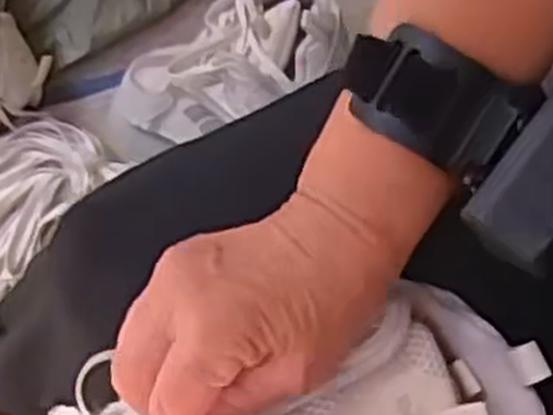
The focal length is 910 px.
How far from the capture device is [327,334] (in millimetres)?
319

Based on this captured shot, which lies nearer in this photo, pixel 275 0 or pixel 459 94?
pixel 459 94

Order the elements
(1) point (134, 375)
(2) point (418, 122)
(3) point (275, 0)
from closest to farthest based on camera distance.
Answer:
(2) point (418, 122)
(1) point (134, 375)
(3) point (275, 0)

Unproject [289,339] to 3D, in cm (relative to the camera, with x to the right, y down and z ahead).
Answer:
(0.5, 4.6, 31.3)

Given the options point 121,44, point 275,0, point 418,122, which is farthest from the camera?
point 121,44

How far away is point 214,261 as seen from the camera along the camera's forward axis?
325mm

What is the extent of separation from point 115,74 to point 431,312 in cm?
56.9

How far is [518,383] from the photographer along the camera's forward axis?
0.363 m

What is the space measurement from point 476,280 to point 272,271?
112 mm

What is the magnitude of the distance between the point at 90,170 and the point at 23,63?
130mm

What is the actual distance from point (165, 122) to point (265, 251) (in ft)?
1.597

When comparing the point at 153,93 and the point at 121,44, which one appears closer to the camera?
the point at 153,93

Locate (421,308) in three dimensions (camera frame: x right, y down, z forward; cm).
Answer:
(6.2, 4.3, 38.9)

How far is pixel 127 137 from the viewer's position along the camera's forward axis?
81.8cm

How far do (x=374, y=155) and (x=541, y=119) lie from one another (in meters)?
0.057

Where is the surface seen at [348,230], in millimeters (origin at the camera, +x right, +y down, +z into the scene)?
(26, 8, 322)

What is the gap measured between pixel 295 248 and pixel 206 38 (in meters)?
0.470

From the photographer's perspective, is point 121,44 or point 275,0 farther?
point 121,44

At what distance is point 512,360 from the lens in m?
0.363

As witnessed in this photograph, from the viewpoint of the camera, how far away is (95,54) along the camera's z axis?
87.5 centimetres

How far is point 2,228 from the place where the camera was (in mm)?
766

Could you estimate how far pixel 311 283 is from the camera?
12.45 inches

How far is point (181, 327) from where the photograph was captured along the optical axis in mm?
313
